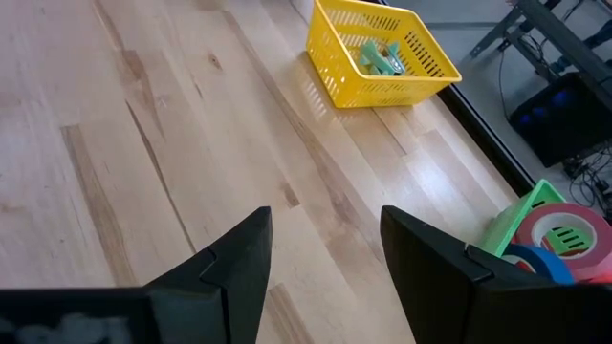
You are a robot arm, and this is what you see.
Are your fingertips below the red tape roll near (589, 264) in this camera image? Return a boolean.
False
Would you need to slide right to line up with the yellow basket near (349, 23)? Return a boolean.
True
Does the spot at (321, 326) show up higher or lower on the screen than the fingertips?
Lower
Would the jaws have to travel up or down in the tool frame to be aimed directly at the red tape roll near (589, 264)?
Down
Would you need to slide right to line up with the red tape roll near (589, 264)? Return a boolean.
True
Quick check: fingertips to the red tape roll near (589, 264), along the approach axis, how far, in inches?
About 4.1 inches
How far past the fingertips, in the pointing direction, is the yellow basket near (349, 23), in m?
About 0.287 meters
